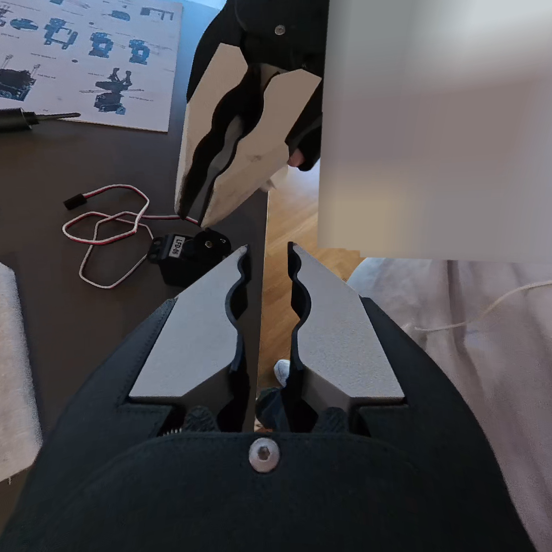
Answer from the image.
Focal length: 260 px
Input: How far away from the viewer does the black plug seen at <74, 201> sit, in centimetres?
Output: Around 19.6 cm
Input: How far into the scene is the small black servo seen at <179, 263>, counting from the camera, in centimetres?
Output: Around 16.2 cm
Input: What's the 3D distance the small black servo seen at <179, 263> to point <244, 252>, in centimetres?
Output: Around 6.1 cm
